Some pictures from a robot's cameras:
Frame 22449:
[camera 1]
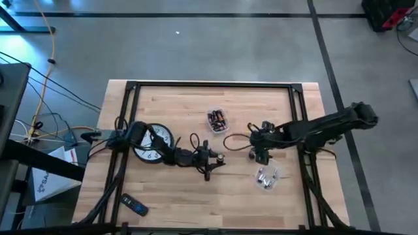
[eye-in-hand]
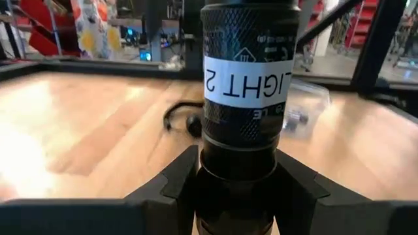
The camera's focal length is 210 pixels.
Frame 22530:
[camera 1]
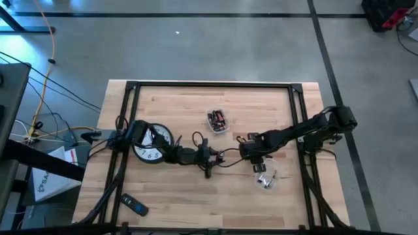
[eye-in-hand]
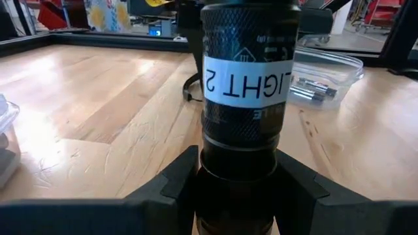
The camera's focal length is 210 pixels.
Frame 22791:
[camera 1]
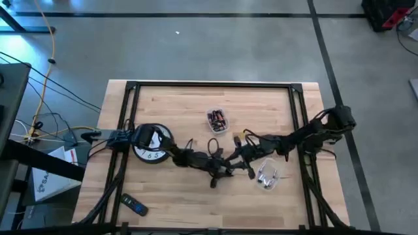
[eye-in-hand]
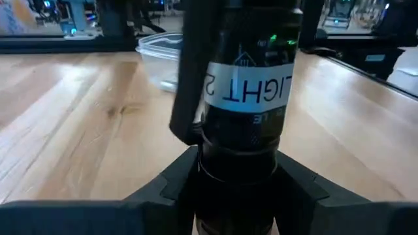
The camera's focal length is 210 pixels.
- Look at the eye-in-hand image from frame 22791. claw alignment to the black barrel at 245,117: 0.1 cm right, then 3.3 cm up
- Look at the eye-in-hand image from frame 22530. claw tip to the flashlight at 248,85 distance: 5.6 cm
